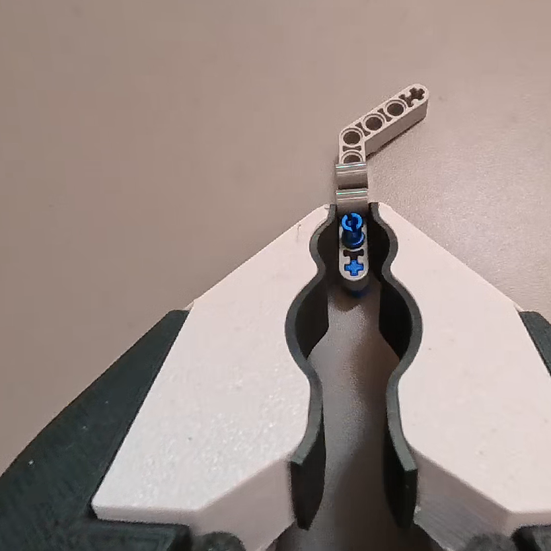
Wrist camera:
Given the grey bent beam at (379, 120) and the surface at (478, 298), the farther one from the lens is the grey bent beam at (379, 120).
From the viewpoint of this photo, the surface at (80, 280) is 16.6 cm away.
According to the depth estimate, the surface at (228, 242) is 16.0 cm from the camera.
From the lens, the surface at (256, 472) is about 6.9 cm away.
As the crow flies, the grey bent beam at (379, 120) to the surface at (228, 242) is 5.7 cm.
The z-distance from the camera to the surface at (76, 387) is 15.8 cm.
